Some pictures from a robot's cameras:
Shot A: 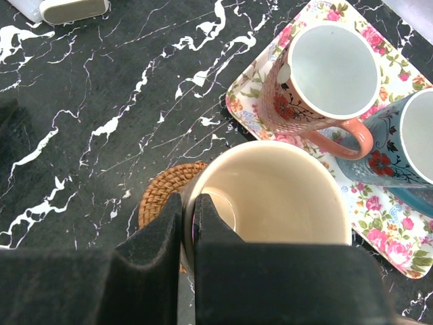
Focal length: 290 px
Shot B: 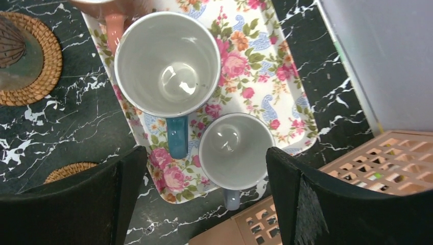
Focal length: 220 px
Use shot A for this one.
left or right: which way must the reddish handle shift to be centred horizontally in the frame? Left
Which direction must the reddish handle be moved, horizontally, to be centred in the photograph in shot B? Right
